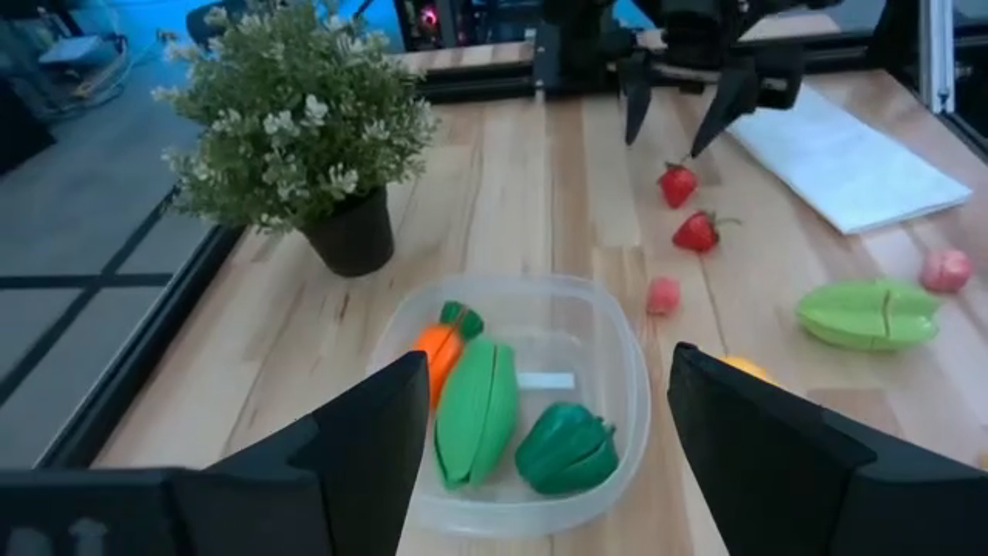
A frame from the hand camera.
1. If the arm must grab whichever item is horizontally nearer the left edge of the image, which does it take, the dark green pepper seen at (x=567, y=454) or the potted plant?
the potted plant
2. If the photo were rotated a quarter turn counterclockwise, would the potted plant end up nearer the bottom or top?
bottom
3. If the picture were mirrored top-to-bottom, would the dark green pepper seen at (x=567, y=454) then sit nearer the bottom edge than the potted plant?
no
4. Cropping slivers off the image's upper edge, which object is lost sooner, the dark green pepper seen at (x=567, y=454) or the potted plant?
the potted plant
